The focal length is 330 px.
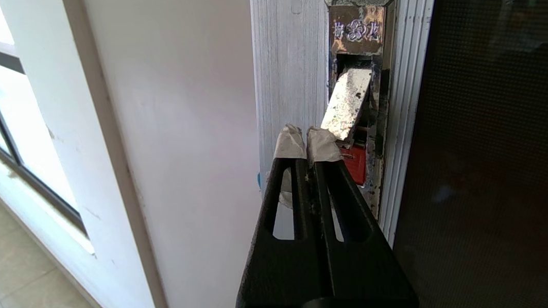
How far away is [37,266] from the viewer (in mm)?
1849

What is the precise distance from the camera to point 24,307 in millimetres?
1657

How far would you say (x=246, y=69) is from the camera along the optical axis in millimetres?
408

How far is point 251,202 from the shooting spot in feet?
1.682

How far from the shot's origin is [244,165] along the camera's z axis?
0.485 metres
